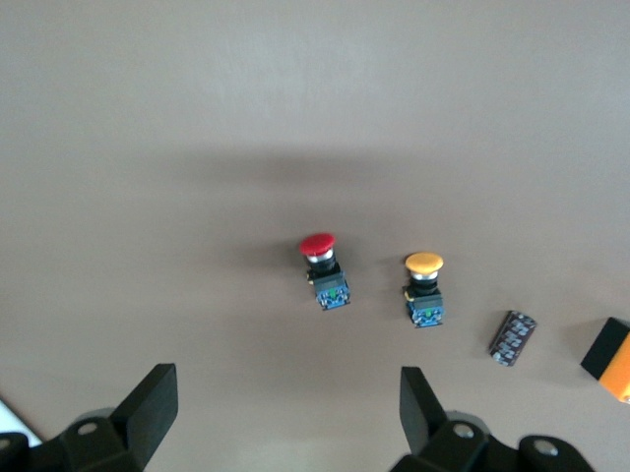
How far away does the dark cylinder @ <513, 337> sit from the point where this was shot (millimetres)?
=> 444 millimetres
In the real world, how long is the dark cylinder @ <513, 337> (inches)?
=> 2.5 inches
